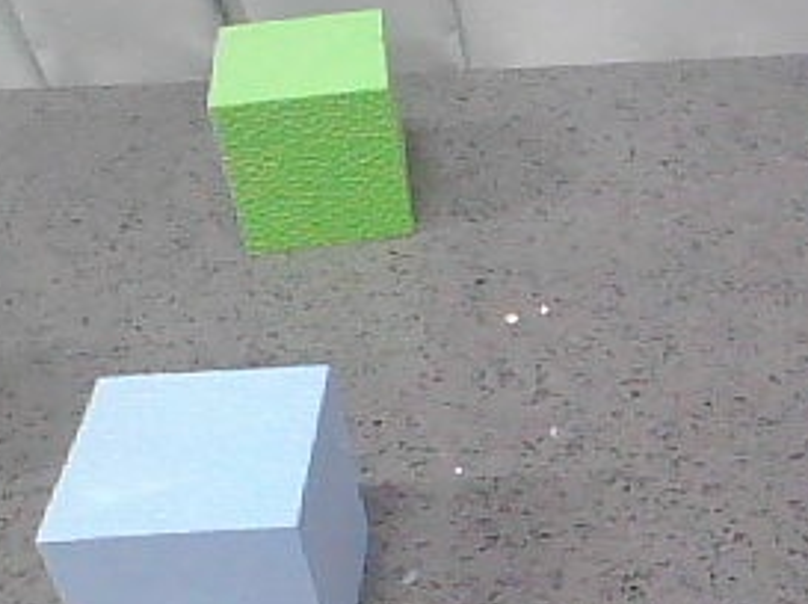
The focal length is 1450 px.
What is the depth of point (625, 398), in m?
0.46
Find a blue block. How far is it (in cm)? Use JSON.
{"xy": [205, 525], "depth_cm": 33.4}
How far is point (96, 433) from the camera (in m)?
0.36
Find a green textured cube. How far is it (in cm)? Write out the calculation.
Location: (303, 111)
Edges: (292, 21), (321, 244)
Size in the image = sqrt((321 - 292)^2 + (244 - 21)^2) = 225 px
Real size: about 8.1 cm
Distance = focal length * real size / size in the image = 1450 * 8.1 / 225 = 52.2 cm
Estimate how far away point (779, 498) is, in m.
0.42
